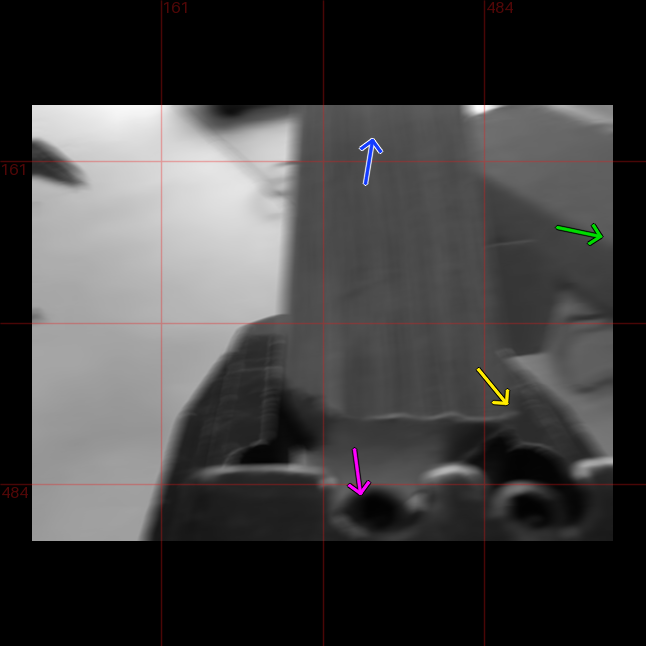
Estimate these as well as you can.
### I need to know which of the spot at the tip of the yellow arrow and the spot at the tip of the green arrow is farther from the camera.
the spot at the tip of the green arrow

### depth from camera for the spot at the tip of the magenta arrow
62 mm

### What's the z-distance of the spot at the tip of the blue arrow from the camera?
82 mm

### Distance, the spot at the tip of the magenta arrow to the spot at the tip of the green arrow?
335 mm

